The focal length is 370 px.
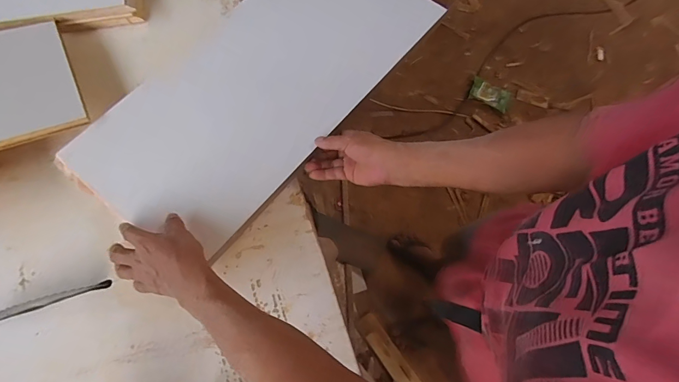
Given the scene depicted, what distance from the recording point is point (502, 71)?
158.7 centimetres

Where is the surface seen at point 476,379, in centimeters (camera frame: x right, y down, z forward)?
(21.1, 29.0, 56.7)

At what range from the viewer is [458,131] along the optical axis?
147.6cm

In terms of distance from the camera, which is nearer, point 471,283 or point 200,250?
point 200,250

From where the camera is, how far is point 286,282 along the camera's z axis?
52.3 centimetres

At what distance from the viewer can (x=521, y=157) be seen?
16.06 inches

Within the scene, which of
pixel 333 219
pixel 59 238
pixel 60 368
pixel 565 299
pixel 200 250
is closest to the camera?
pixel 565 299

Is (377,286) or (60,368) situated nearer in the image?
(60,368)

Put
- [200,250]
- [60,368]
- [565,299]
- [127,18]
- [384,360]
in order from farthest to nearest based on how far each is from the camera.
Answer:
1. [384,360]
2. [127,18]
3. [60,368]
4. [200,250]
5. [565,299]

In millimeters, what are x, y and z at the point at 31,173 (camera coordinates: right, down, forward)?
(-463, -26, 555)

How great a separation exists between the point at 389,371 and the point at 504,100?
1.112m

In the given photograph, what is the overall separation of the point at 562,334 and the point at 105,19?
0.751 m

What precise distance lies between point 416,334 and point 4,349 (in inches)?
40.99

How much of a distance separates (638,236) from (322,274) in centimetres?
37.7

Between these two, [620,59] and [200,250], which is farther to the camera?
[620,59]

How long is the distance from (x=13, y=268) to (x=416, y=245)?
3.475ft

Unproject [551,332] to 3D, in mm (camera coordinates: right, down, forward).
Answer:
(142, 95, 248)

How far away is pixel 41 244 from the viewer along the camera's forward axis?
20.86 inches

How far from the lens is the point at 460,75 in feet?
5.228

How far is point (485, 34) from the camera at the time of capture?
1.619 metres

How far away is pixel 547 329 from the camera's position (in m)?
0.253

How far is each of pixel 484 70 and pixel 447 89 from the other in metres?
0.197

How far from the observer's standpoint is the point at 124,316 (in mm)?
498
